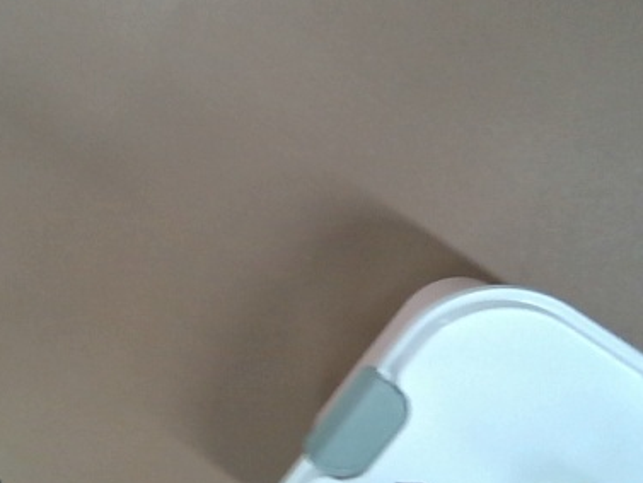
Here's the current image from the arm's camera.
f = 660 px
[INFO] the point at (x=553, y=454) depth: 14.6 in
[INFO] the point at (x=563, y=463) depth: 14.6 in
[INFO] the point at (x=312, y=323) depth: 20.5 in
